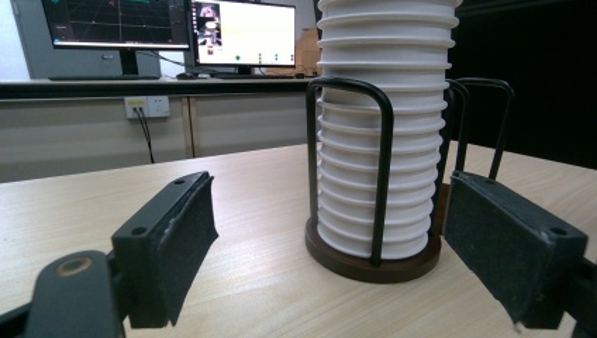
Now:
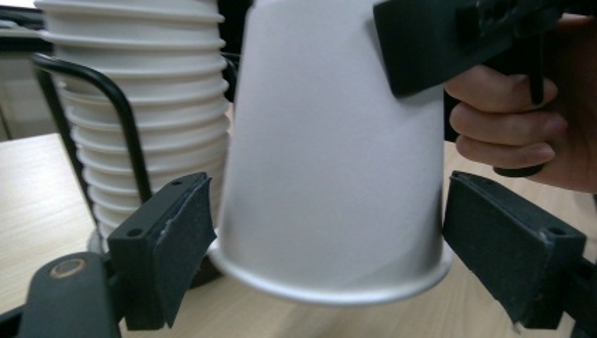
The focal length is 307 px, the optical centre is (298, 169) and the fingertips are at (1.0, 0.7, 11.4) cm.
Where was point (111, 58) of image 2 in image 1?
[377, 75]
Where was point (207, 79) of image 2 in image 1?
[438, 95]
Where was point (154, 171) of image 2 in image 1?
[394, 169]
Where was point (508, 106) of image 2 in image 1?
out of view
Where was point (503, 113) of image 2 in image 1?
out of view
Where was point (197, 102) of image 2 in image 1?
[429, 114]
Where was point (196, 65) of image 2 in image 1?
[435, 82]
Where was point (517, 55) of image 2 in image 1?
out of view
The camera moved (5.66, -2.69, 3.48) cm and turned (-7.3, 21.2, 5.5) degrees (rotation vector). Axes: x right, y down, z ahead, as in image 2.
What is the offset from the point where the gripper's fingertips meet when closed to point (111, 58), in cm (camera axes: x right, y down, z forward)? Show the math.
Same point in image 1: (377, 75)
Lens distortion: small
Without the rotation = (377, 75) rotated by (7.3, -21.2, -5.5) degrees = (251, 30)
Parallax in x = 251 - 111 = 140 px
Pixels from centre = 251 - 298 = -47 px
Depth = (focal length * move right - pixels from centre * move ahead) / parallax = (307 * 5.66 - (-47) * 3.48) / 140 = (1737.62 - (-163.56)) / 140 = 1901.18 / 140 = 13.6 cm
Right of the camera = (x - centre x) * depth / focal length = (111 - 298) * 13.6 / 307 = -8.3 cm
Down from the camera = (y - centre y) * depth / focal length = (58 - 169) * 13.6 / 307 = -4.9 cm
Offset = (right, down, depth) - fingertips = (-8.3, -4.9, 13.6) - (1.0, 0.7, 11.4) = (-9.3, -5.6, 2.2) cm
Between the fingers? no
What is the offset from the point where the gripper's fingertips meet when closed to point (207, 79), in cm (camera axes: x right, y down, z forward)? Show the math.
Same point in image 1: (438, 95)
Lens distortion: small
Without the rotation = (438, 95) rotated by (7.3, -21.2, -5.5) degrees = (310, 53)
Parallax in x = 310 - 207 = 103 px
Pixels from centre = 310 - 298 = 12 px
Depth = (focal length * move right - pixels from centre * move ahead) / parallax = (307 * 5.66 - 12 * 3.48) / 103 = (1737.62 - 41.76) / 103 = 1695.86 / 103 = 16.5 cm
Right of the camera = (x - centre x) * depth / focal length = (207 - 298) * 16.5 / 307 = -4.9 cm
Down from the camera = (y - centre y) * depth / focal length = (79 - 169) * 16.5 / 307 = -4.8 cm
Offset = (right, down, depth) - fingertips = (-4.9, -4.8, 16.5) - (1.0, 0.7, 11.4) = (-5.9, -5.5, 5.1) cm
Between the fingers? no
